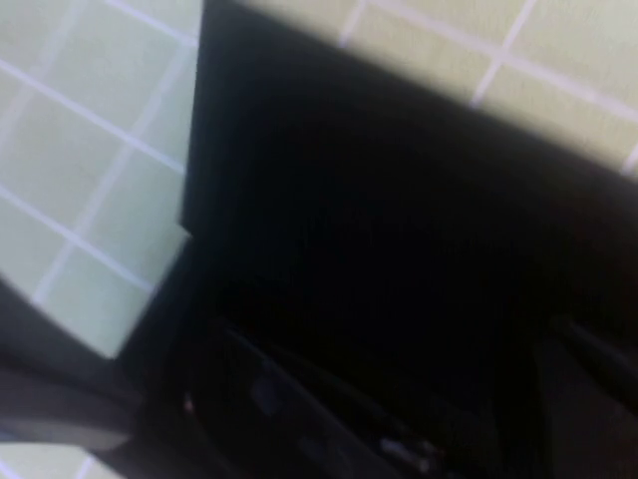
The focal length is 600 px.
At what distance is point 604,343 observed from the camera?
0.342 feet
